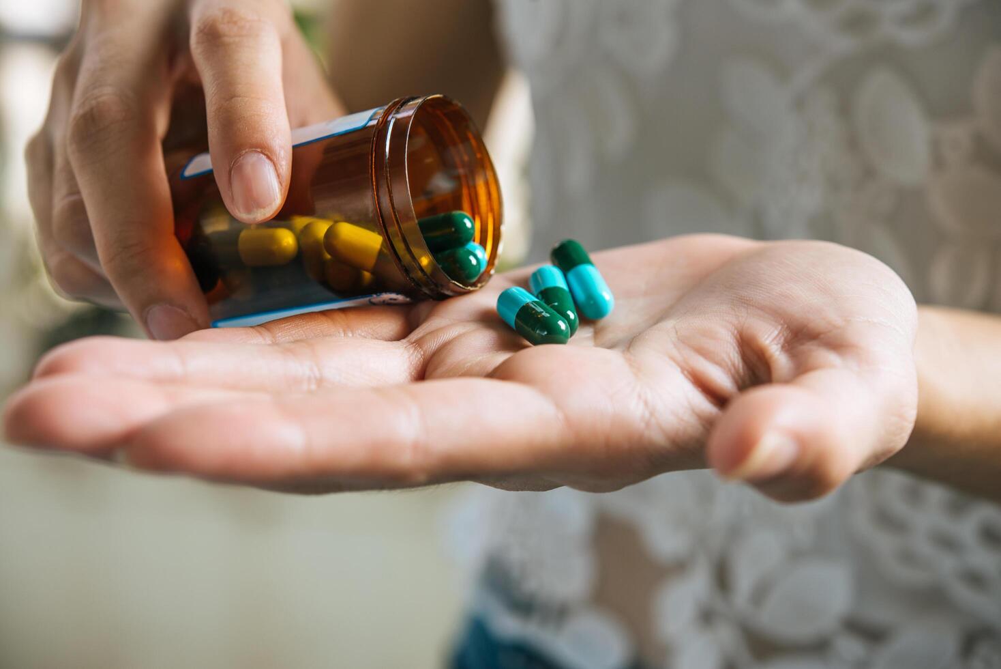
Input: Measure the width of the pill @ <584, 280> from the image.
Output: ~0.7 centimetres.
